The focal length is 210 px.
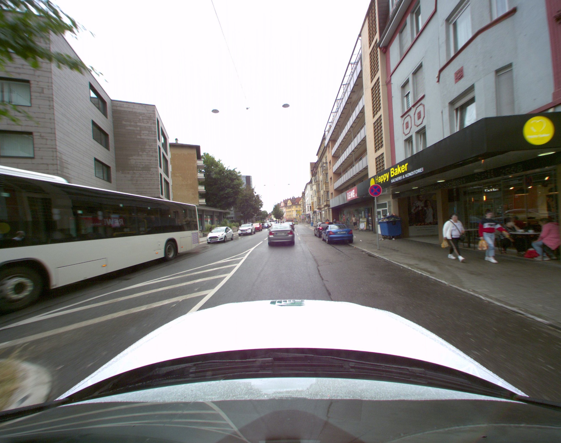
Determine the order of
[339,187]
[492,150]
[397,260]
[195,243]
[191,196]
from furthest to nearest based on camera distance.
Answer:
[191,196], [339,187], [195,243], [397,260], [492,150]

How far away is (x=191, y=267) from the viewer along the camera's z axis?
7837 millimetres

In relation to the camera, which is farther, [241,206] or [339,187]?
[241,206]

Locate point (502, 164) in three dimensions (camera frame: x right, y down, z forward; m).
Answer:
(7.05, -1.77, 6.78)

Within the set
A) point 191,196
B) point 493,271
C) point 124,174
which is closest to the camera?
point 493,271

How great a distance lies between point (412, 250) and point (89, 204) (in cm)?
1235

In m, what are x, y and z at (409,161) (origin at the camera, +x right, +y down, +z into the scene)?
(4.73, -2.18, 7.93)

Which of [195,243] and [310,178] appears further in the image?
[310,178]

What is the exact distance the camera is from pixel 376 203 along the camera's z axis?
18.4 metres

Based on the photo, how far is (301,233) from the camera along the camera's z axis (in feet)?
80.4

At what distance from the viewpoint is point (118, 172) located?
24.5 m

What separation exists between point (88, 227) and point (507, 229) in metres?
14.9

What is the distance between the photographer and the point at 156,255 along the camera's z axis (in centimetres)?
906

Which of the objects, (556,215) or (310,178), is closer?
(556,215)

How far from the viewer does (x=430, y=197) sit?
13.8 m

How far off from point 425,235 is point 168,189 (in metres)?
34.2

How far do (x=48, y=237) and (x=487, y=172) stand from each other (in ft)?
44.7

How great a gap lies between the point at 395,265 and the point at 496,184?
693cm

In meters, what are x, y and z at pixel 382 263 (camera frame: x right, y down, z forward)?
(3.46, 1.50, 7.44)

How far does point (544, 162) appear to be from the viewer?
5.72m

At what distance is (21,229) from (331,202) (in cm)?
3128

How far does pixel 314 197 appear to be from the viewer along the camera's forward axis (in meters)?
58.4

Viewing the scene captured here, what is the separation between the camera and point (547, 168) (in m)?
6.05
